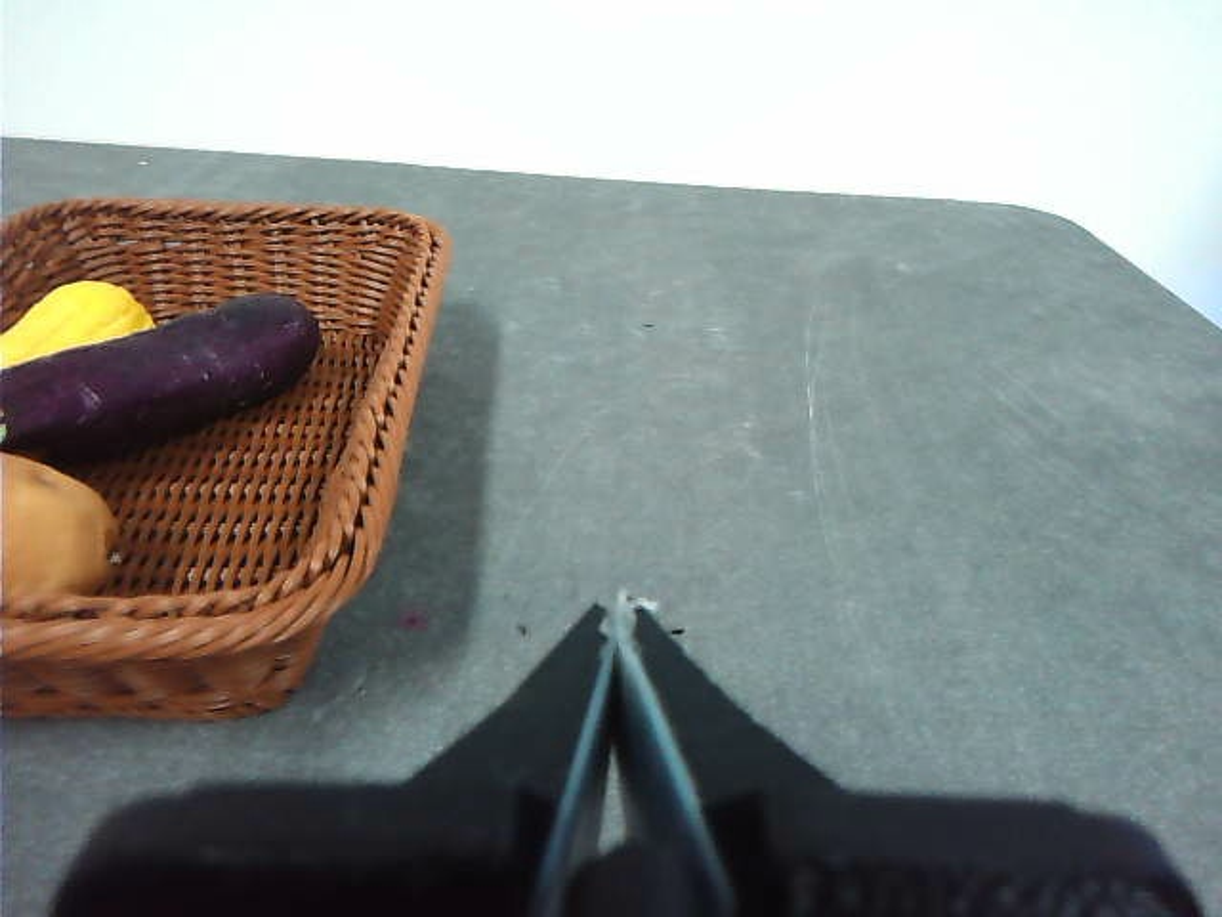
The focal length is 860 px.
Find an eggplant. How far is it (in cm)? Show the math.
Location: (107, 400)
Opposite edges: (142, 332), (174, 434)
Span in the image = √((174 − 142)² + (434 − 332)²) = 107 px
Physical span ≈ 3.8 cm
Distance = focal length × physical span ÷ span in the image = 860 × 3.8 ÷ 107 = 30.5 cm
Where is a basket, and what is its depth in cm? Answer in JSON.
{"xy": [252, 516], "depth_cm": 30.8}
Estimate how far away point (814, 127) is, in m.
0.700
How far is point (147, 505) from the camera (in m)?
0.306
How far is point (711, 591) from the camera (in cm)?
31.5
